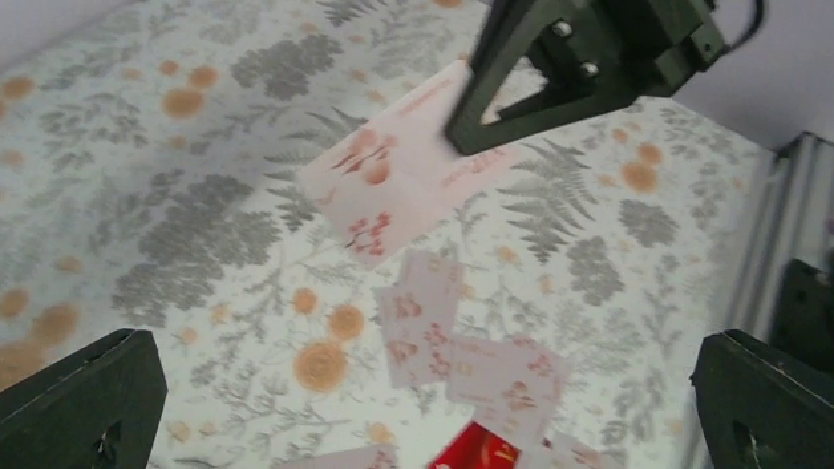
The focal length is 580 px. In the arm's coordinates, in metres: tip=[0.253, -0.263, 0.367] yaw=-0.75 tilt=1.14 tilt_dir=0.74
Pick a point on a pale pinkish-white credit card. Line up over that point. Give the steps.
Pale pinkish-white credit card: at (387, 182)
Going straight down, the gripper lands: below the image
Offset right in the image ≈ -0.002 m
Offset up in the image ≈ 0.105 m
Image right, in the arm's axes = (cos(yaw), sin(yaw)) = (cos(-0.75), sin(-0.75)) = (0.732, -0.682)
Image up, in the arm's axes = (-sin(yaw), cos(yaw)) = (0.682, 0.732)
Move = offset right · image right + offset up · image up = -0.002 · (0.732, -0.682) + 0.105 · (0.682, 0.732) = (0.070, 0.078) m
Goal = tip + move = (0.253, -0.263) + (0.070, 0.078) = (0.323, -0.185) m
Length of the move = √(0.070² + 0.078²) = 0.105 m
Lined up to begin with (within 0.02 m)? 0.105 ≥ 0.02, so no
